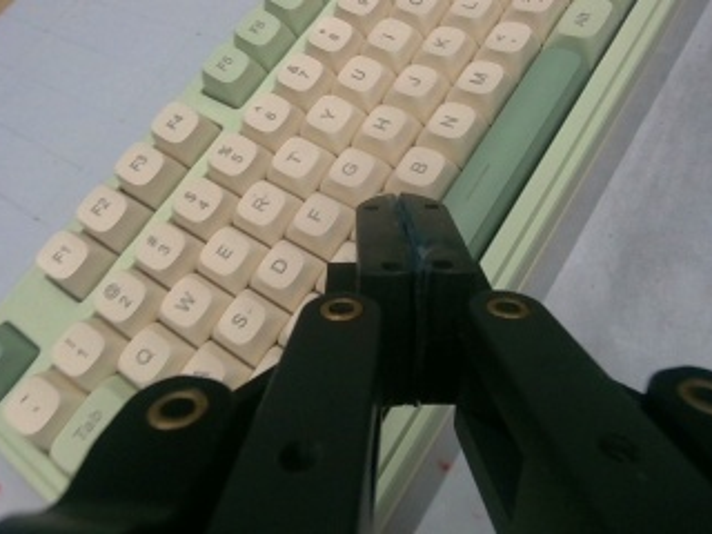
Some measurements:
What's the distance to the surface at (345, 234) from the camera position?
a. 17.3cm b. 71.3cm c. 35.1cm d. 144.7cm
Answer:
a. 17.3cm
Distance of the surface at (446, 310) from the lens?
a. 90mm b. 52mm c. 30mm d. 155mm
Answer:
a. 90mm
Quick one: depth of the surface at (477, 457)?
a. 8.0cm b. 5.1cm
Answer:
a. 8.0cm
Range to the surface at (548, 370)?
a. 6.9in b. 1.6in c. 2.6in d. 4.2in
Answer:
c. 2.6in
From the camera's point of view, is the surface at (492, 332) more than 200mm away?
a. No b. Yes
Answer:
a. No
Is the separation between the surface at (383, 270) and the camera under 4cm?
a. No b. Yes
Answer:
a. No
